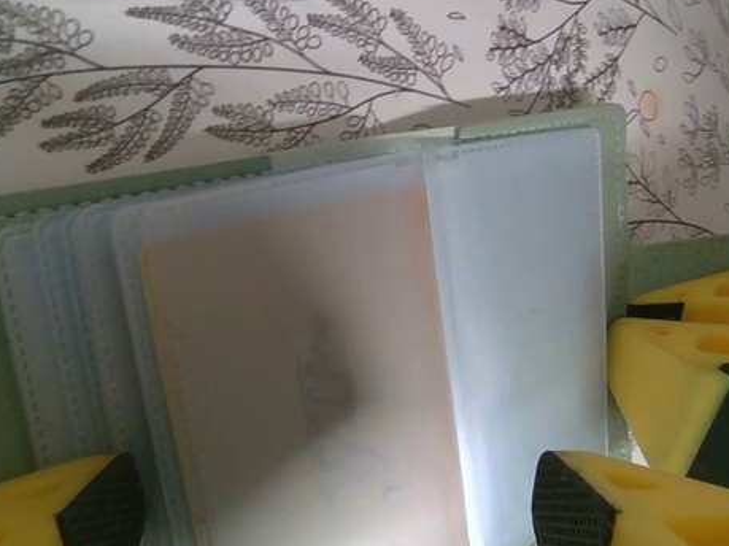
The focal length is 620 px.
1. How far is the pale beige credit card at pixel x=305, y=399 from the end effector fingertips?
About 0.6 in.
